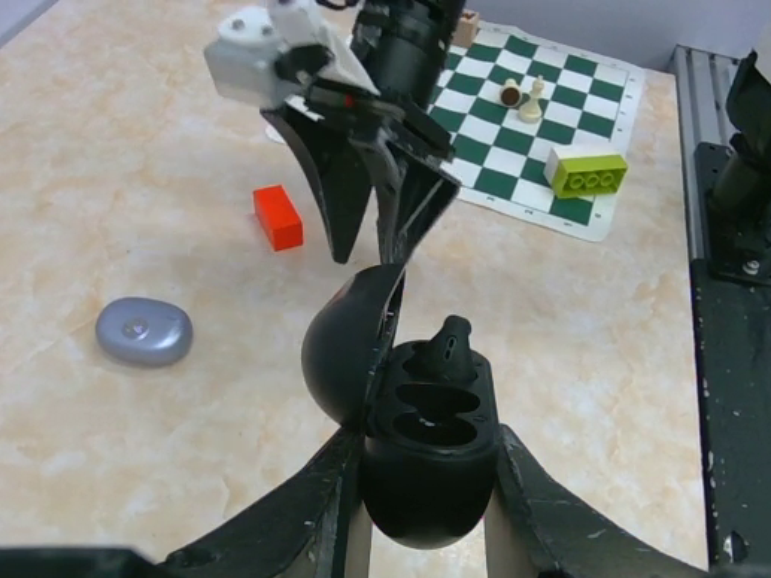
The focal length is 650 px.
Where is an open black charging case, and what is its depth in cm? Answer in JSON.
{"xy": [427, 447], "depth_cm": 10.7}
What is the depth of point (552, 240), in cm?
57.5
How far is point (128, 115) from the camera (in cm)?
60.7
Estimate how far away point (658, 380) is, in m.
0.497
